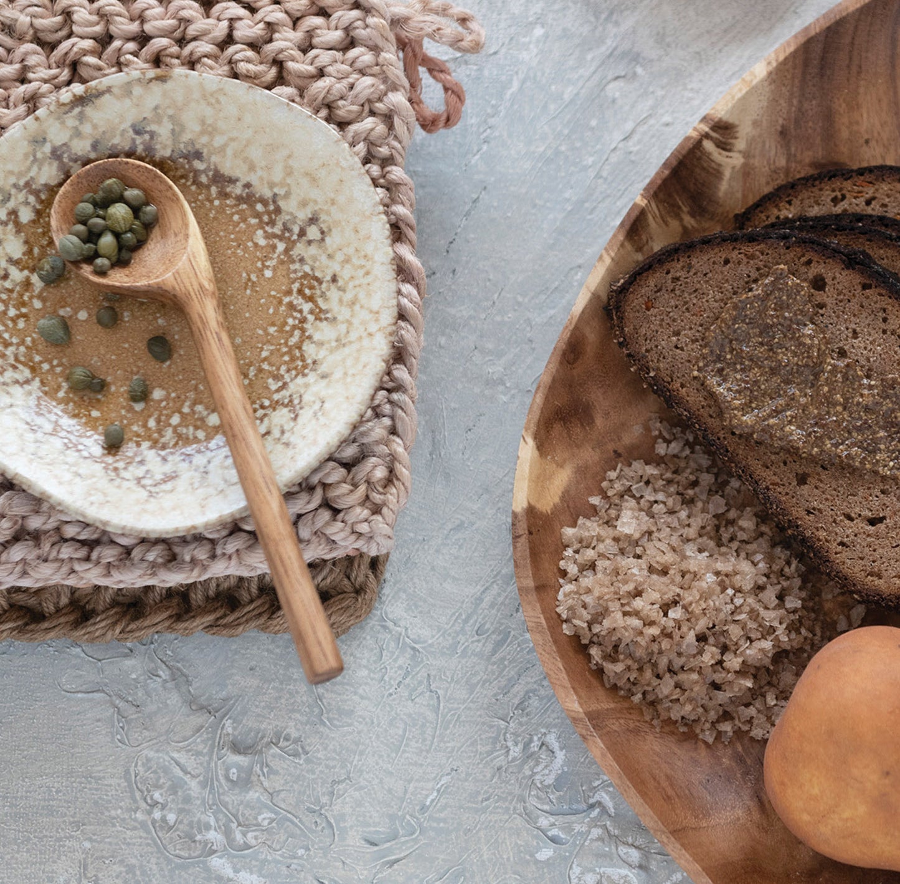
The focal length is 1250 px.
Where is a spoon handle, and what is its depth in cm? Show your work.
Pixel: (261, 491)
Edge pixels: (196, 297), (326, 679)
Size in the image = sqrt((326 - 196)^2 + (679 - 297)^2) = 404 px
Actual size: about 10.9 cm
Distance from the camera = focal length * actual size / size in the image = 1250 * 10.9 / 404 = 33.7 cm
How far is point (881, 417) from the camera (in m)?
0.352
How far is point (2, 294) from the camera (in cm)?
35.3
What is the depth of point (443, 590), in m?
0.405
